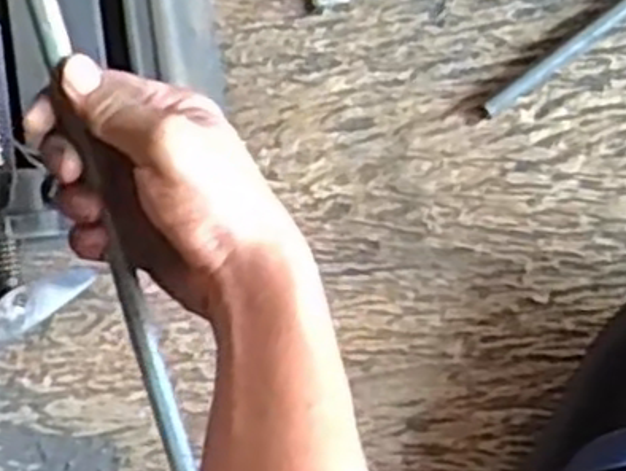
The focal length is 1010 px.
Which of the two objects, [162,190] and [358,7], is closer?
[162,190]

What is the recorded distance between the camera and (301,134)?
58.2cm

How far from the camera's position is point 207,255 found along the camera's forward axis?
397 millimetres

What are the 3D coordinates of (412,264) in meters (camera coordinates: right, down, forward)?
(0.057, 0.017, 0.579)

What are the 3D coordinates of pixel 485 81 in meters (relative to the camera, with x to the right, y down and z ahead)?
(0.098, -0.087, 0.570)

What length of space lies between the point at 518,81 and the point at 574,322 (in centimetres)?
13.9

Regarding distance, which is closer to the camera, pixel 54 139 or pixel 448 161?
pixel 54 139

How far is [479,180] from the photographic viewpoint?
573 millimetres

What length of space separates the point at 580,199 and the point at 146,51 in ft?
0.829

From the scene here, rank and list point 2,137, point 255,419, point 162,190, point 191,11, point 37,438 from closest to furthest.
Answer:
point 255,419
point 162,190
point 2,137
point 191,11
point 37,438

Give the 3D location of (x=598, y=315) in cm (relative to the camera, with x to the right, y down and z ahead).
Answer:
(16.0, 4.5, 56.4)

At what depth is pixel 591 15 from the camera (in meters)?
0.559

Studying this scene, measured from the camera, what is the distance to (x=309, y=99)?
22.85 inches

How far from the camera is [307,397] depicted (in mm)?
360

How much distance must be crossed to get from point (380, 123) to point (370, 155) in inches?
0.75

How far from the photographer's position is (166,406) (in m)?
0.472

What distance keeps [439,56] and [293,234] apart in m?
0.211

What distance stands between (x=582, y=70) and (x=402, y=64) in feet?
0.334

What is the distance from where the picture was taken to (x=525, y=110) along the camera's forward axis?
22.39 inches

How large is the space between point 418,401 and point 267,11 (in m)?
0.240

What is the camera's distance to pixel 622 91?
0.563 meters

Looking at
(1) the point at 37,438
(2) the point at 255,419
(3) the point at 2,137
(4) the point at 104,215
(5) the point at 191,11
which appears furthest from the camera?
(1) the point at 37,438
